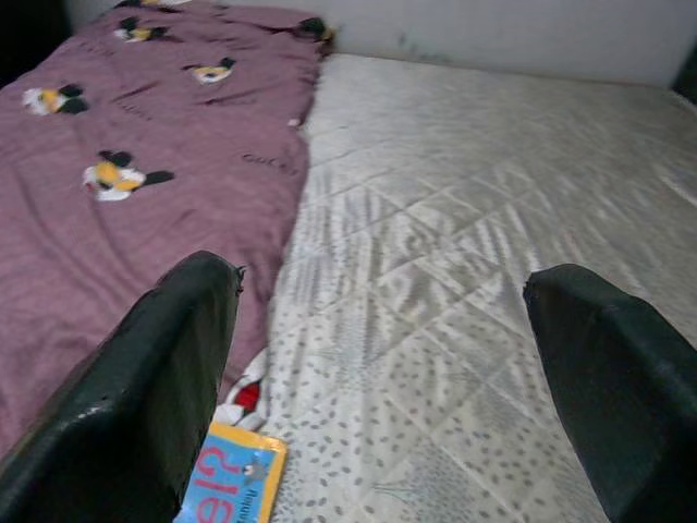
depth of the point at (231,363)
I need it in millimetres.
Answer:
456 millimetres
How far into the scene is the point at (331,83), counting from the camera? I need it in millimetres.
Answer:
1122 millimetres
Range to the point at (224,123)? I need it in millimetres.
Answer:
849 millimetres
